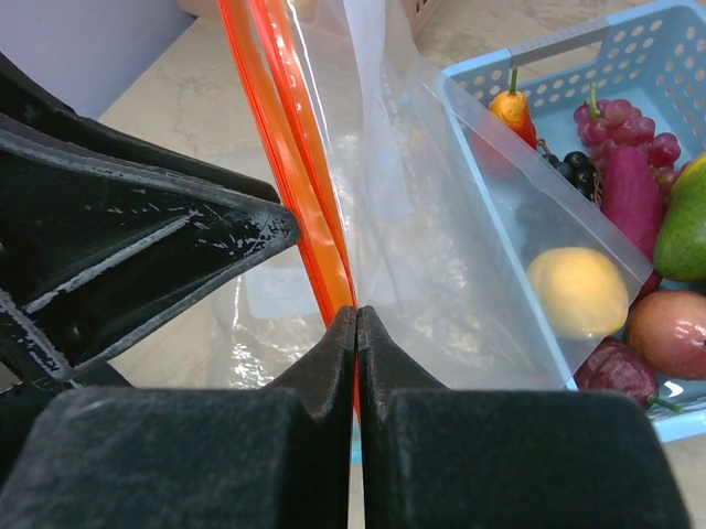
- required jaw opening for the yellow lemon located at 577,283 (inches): 2.0
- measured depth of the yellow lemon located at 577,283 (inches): 10.4
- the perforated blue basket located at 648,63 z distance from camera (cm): 37.5
